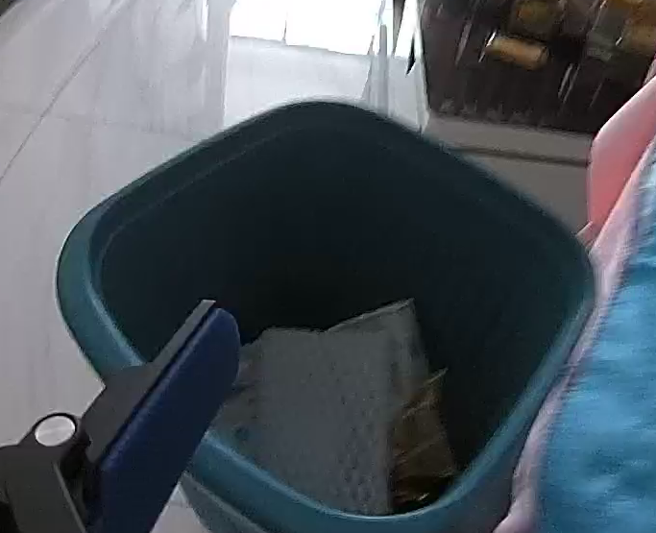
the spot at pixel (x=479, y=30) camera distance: 98.7 cm
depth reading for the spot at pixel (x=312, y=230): 32.4 cm
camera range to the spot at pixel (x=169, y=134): 135.3 cm
